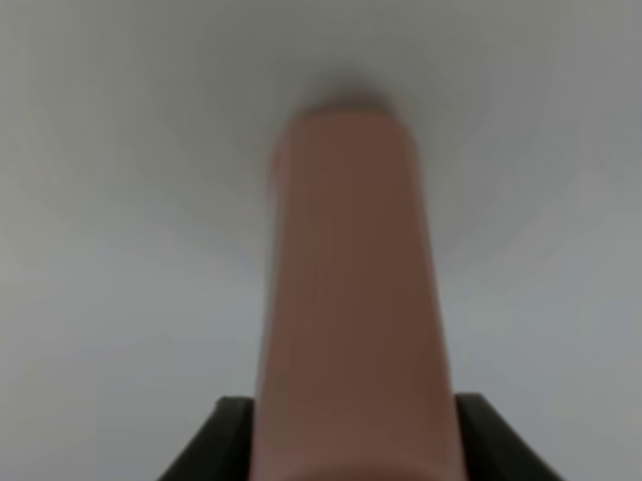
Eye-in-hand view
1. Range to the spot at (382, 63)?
Around 14.6 cm.
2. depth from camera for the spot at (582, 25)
Around 14.4 cm.
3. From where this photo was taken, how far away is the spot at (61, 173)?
Around 15.6 cm.
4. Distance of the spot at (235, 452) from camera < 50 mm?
No.
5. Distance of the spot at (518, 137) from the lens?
Around 15.8 cm.
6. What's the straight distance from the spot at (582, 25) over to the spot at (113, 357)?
Around 13.4 cm.
